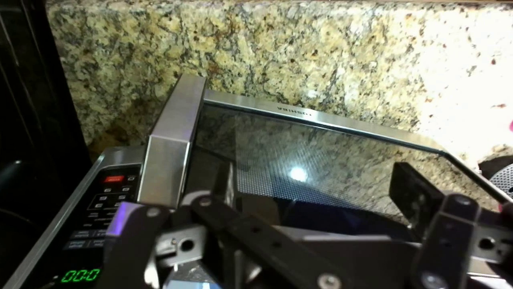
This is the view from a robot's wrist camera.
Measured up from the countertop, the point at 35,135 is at 5.7 centimeters.
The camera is 40.5 centimeters above the countertop.
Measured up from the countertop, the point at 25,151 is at 5.5 centimeters.
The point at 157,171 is 24.7 centimeters above the countertop.
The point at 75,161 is 3.1 centimeters above the countertop.
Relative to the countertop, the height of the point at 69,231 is 18.6 centimeters.
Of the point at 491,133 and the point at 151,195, the point at 491,133 is lower.
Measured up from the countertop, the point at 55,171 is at 6.3 centimeters.
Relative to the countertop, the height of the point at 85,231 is 18.7 centimeters.
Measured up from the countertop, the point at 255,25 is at 0.0 centimeters.
